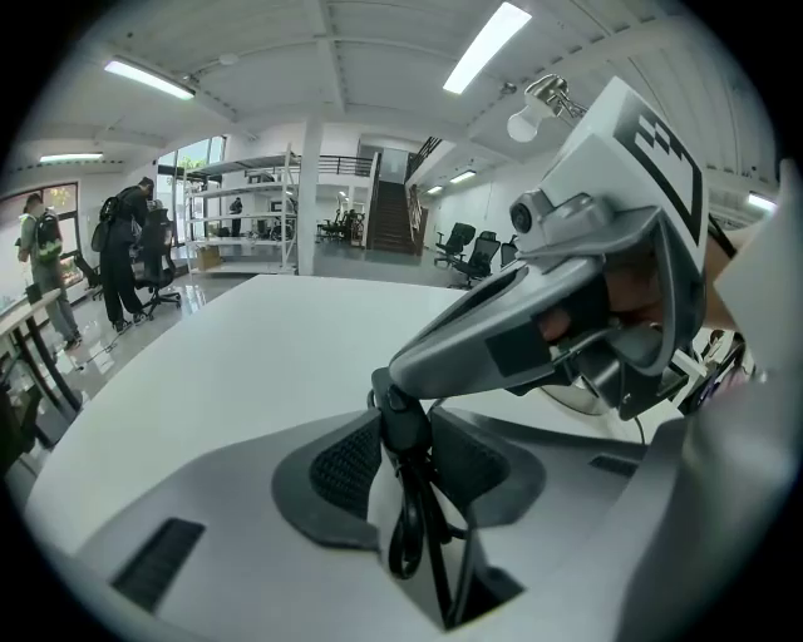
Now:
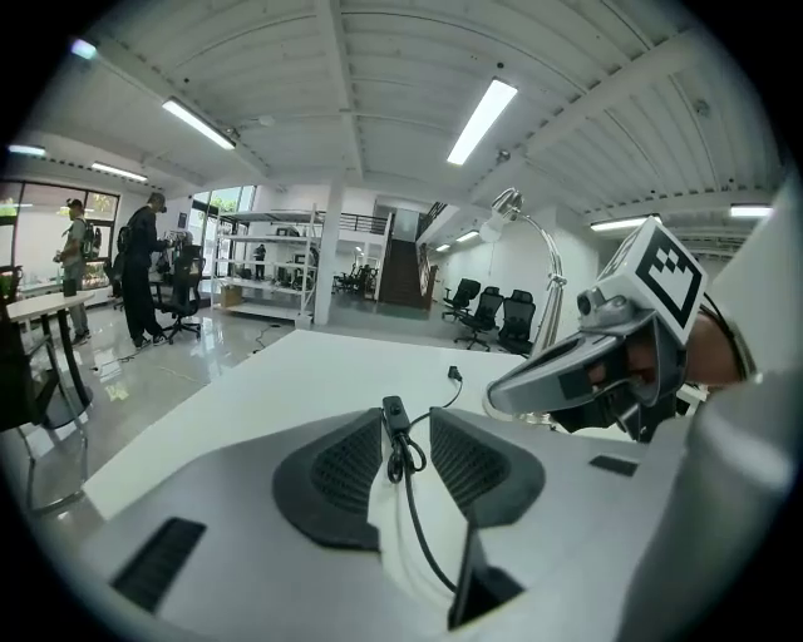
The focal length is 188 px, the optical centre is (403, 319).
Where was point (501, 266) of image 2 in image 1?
[498, 209]
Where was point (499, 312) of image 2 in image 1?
[496, 258]
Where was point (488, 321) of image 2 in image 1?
[483, 268]
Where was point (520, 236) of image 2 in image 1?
[521, 176]
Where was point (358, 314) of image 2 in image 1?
[345, 262]
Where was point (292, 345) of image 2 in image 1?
[249, 293]
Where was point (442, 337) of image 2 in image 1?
[434, 284]
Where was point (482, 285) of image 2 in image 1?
[477, 229]
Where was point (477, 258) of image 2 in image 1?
[472, 201]
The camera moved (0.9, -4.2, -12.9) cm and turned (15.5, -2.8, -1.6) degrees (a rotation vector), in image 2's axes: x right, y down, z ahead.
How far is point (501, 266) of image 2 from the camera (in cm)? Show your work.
Match in image 1: (498, 209)
Lens distortion: too large to triangulate
Depth by eye: about 383.7 cm
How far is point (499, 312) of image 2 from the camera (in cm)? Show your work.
Match in image 1: (496, 258)
Lens distortion: small
With the camera's turn undone = (496, 258) rotated by (-15.5, 2.8, 1.6) degrees = (504, 313)
Disparity in x = 504 - 499 = 5 px, too small to triangulate
Depth by eye: about 357.0 cm
